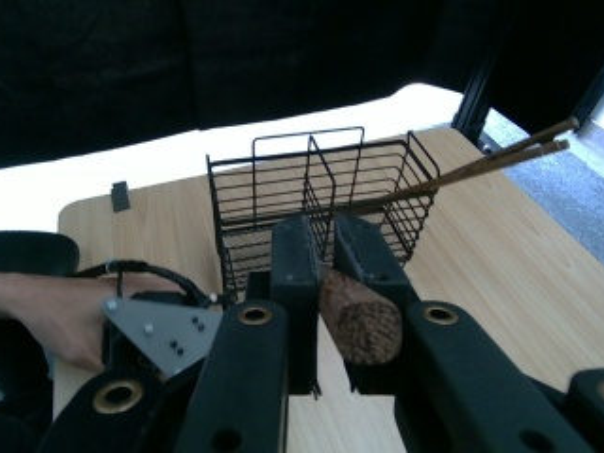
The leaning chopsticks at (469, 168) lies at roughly 33 cm from the camera.
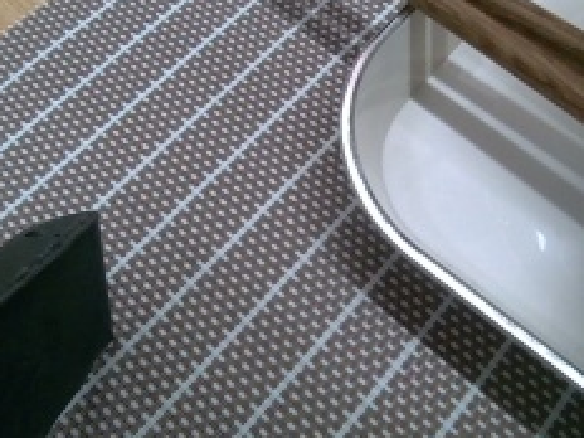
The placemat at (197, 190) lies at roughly 11 cm from the camera.
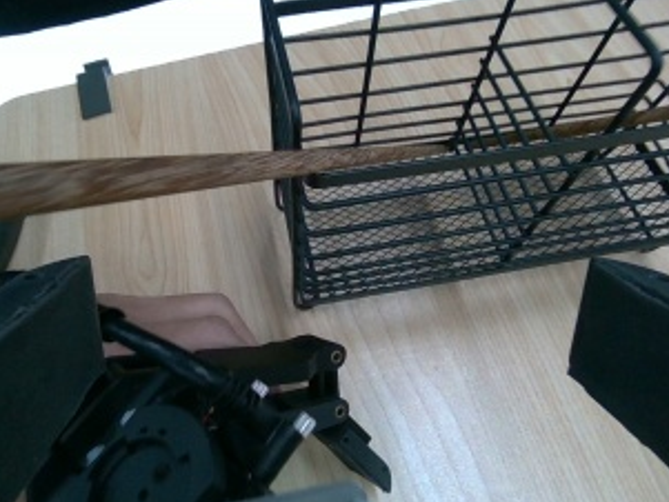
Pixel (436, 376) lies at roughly 24 cm from the camera.
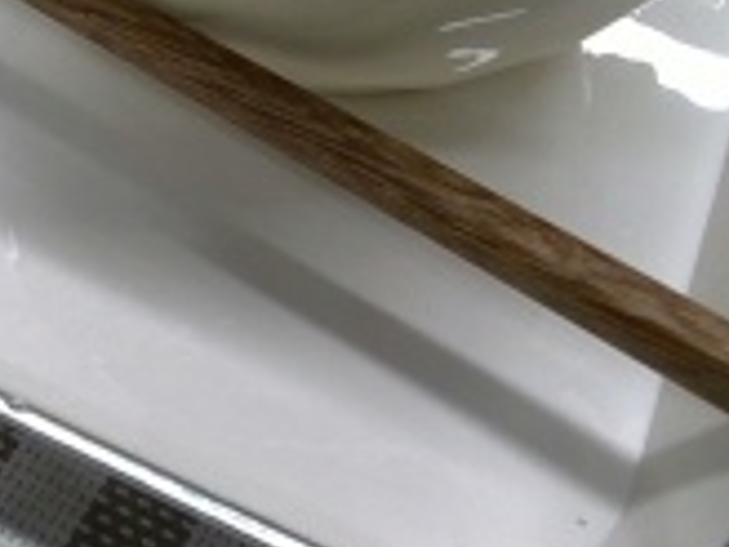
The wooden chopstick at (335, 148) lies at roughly 11 cm from the camera.
